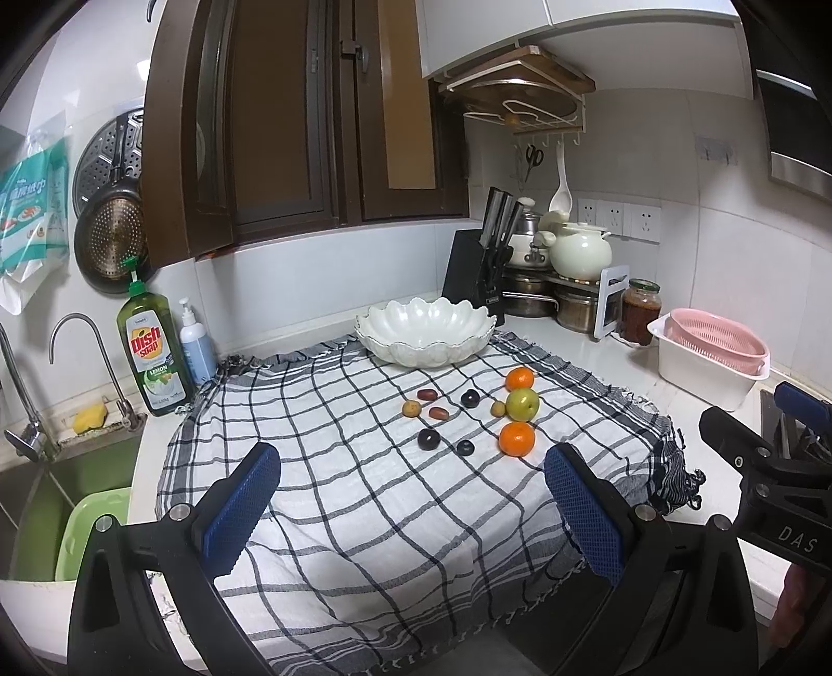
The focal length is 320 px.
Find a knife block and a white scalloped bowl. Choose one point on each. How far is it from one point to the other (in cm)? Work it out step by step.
Knife block: pixel (469, 275), depth ≈ 71.3 cm
White scalloped bowl: pixel (420, 334), depth ≈ 72.0 cm
Gap across the image ≈ 17.6 cm
Depth gap = 72.0 − 71.3 = 0.7 cm
Distance = √(gap across the image² + depth gap²) = √(17.6² + 0.7²) = 17.6 cm
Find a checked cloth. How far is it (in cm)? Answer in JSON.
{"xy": [385, 550], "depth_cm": 26.1}
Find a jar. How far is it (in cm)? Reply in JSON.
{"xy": [639, 301], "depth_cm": 58.6}
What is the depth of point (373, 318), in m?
0.701
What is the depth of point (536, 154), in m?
0.695
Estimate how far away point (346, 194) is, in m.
0.706
